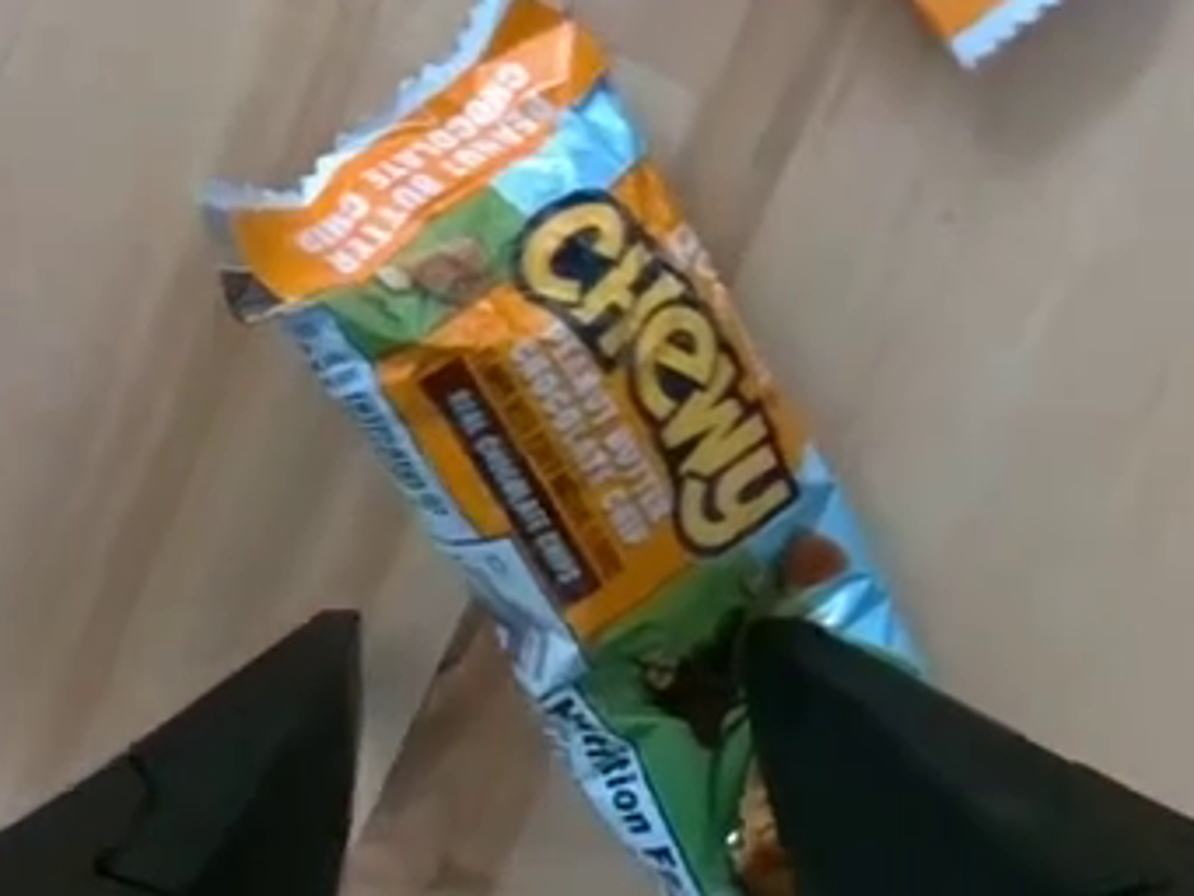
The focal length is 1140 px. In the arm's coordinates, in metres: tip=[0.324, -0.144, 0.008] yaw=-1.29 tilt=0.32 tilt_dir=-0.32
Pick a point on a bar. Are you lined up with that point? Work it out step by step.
Bar: pixel (554, 470)
Spot straight below the gripper: (578, 677)
Gap right in the picture ≈ -0.006 m
Gap up in the picture ≈ 0.020 m
Picture right, in the arm's axes = (cos(yaw), sin(yaw)) = (cos(-1.29), sin(-1.29)) = (0.277, -0.961)
Picture up, in the arm's axes = (-sin(yaw), cos(yaw)) = (0.961, 0.277)
Move = gap right * picture right + gap up * picture up = -0.006 * (0.277, -0.961) + 0.020 * (0.961, 0.277) = (0.018, 0.011) m
Target = tip + move = (0.324, -0.144) + (0.018, 0.011) = (0.342, -0.133) m
Length of the move = sqrt(0.018^2 + 0.011^2) = 0.021 m
Lined up (within 0.02 m)? 0.021 >= 0.02, so no
